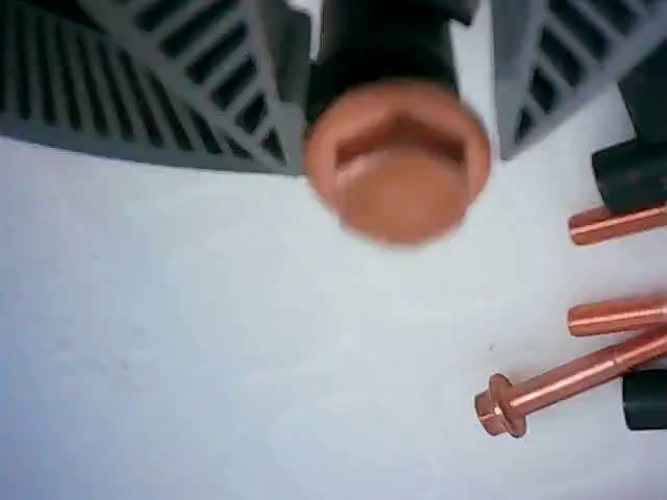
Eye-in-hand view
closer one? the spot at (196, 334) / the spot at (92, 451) The spot at (92, 451)
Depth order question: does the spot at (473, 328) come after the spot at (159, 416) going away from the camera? Yes
